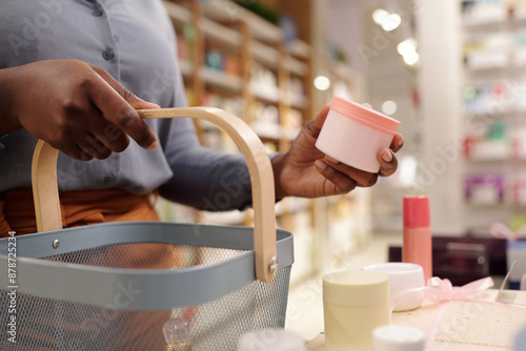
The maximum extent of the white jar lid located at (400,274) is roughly 7 centimeters.
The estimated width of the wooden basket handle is 23 centimeters.
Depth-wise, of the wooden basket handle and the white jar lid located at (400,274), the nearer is the wooden basket handle.
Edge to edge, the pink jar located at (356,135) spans 7 centimeters.
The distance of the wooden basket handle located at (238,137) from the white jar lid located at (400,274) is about 27 centimeters.
